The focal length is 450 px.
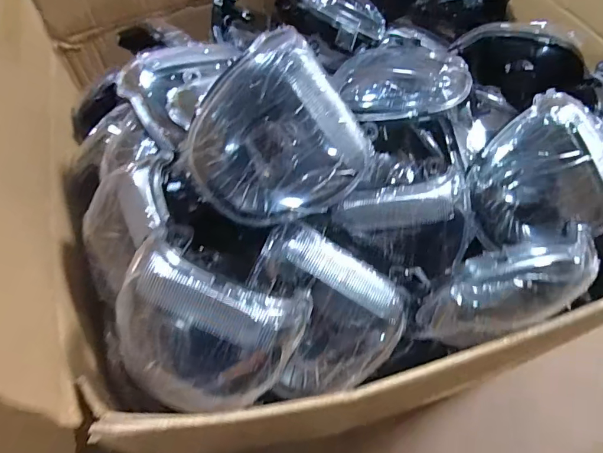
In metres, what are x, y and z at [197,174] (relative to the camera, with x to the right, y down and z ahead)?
(-0.079, -0.039, 0.339)

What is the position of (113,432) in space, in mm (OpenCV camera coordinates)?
(-133, 144, 317)

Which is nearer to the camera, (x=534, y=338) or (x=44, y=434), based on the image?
(x=534, y=338)

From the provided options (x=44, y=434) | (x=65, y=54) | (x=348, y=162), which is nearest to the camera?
(x=348, y=162)

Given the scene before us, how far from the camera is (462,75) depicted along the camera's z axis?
0.403 m

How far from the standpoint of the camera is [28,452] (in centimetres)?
44.3

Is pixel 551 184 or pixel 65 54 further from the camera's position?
pixel 65 54

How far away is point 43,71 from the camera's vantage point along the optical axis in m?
0.473

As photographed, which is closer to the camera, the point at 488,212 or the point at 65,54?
the point at 488,212

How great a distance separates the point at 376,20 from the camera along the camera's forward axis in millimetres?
502

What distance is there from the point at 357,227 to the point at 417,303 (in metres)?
0.077

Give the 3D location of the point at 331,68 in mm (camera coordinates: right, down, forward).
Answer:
(31, -163, 461)

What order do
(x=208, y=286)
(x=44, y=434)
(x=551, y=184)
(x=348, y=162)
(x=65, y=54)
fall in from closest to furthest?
(x=208, y=286) < (x=348, y=162) < (x=551, y=184) < (x=44, y=434) < (x=65, y=54)

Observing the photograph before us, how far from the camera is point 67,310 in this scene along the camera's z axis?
37.9 cm

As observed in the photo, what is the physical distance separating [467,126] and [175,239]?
0.281m

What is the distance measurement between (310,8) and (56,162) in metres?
0.314

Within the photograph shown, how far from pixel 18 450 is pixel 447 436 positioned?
2.215ft

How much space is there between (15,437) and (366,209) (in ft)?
1.317

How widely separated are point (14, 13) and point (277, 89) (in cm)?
29.3

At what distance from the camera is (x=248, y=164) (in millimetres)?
340

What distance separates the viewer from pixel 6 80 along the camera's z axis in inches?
14.60

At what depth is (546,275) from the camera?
12.56 inches

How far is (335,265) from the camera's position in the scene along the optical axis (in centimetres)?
35.0
